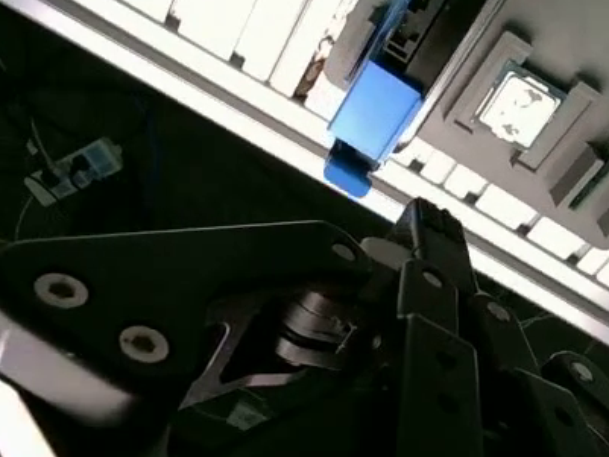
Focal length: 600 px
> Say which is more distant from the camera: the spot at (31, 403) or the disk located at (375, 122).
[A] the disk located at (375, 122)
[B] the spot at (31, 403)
A
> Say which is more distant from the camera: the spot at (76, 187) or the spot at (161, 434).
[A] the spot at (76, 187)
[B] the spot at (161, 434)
A
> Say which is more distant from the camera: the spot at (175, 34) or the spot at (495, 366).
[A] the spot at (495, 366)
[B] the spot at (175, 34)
B
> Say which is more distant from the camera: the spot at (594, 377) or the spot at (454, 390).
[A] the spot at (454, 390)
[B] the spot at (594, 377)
B
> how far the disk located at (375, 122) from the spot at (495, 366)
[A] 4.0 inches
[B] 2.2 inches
A
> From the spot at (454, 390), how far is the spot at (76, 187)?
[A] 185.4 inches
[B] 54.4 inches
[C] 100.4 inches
B
